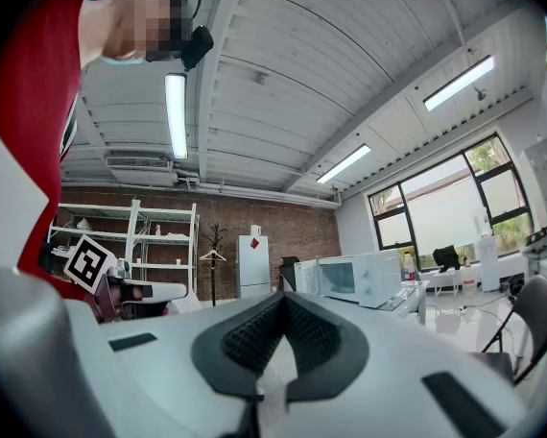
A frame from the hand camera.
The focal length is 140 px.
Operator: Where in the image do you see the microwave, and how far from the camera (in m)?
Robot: (361, 278), 0.55 metres
